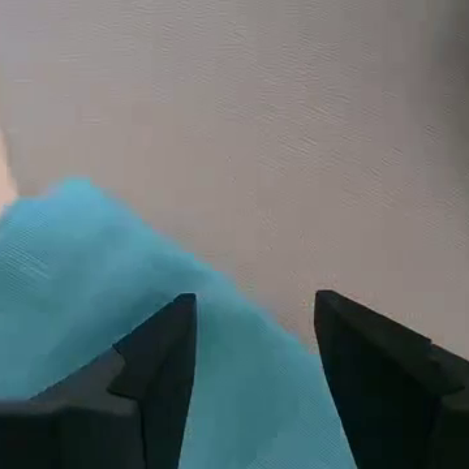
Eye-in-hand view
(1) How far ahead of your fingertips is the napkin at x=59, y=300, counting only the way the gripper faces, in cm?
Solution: 1.2 centimetres
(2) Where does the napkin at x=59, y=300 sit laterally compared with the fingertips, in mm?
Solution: 56 millimetres to the left
